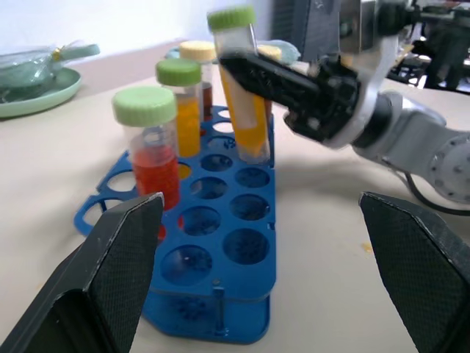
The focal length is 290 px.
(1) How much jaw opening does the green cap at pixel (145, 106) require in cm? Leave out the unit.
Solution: 3.5
